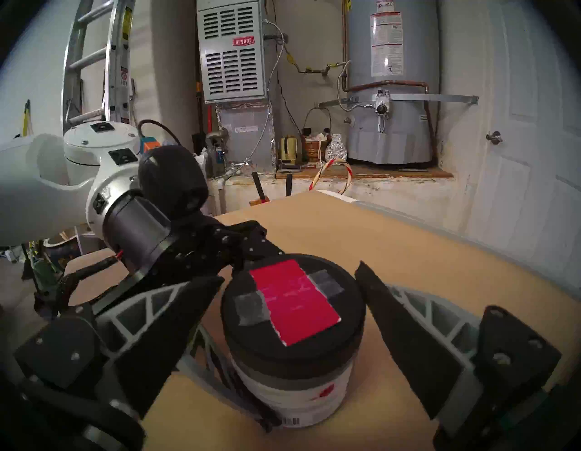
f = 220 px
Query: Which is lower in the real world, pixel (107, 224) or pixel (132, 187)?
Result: Pixel (107, 224)
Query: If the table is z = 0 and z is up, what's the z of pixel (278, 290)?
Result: Approx. 8.7 centimeters
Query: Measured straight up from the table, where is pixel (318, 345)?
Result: Approx. 8.3 centimeters
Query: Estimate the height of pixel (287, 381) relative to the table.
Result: Approx. 6.8 centimeters
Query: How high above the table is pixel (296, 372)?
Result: Approx. 7.5 centimeters
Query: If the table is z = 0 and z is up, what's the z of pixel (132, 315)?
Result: Approx. 10.6 centimeters
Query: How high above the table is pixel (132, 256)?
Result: Approx. 8.1 centimeters
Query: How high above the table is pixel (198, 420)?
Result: Approx. 0.0 centimeters
